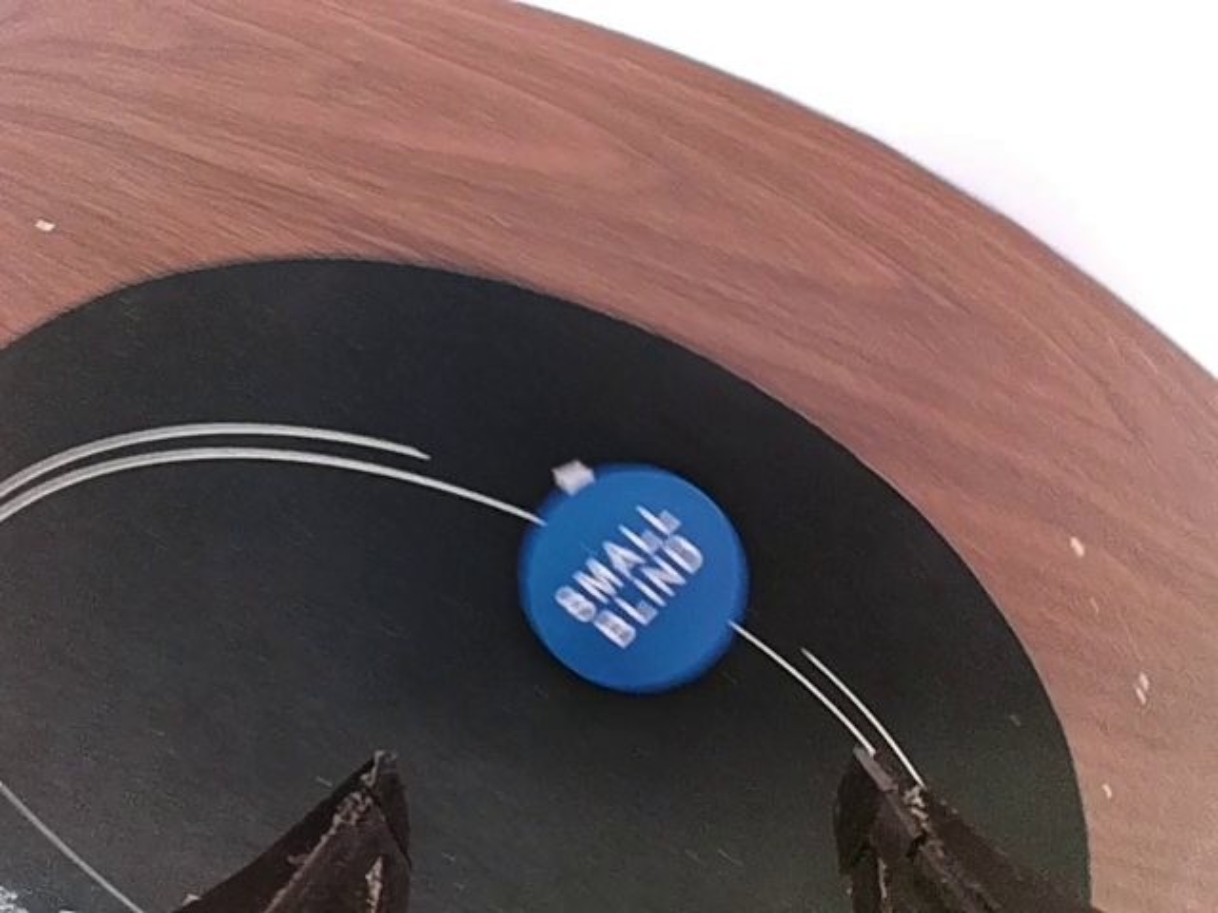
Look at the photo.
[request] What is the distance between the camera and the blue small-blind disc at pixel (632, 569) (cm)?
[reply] Around 13.8 cm.
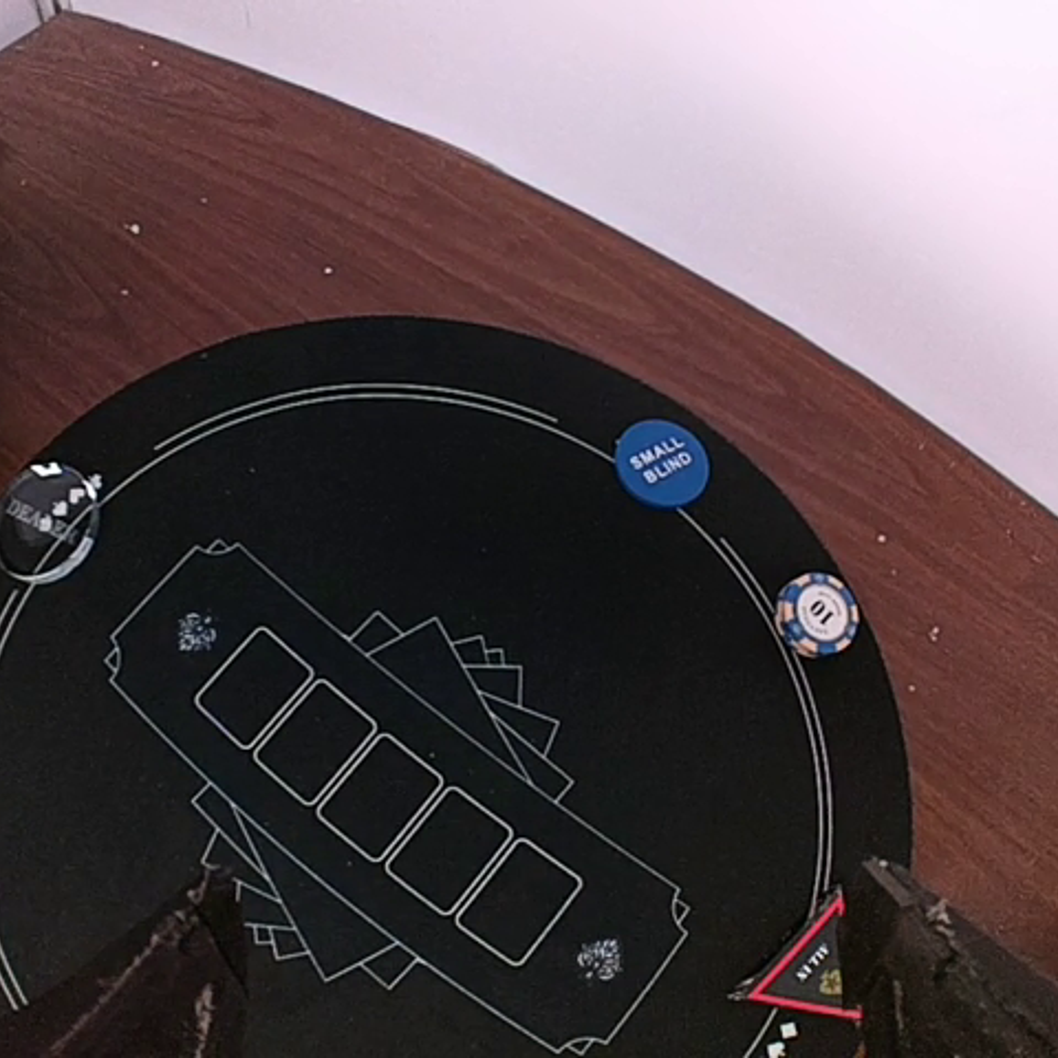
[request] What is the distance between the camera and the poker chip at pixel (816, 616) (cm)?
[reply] Around 33.2 cm.
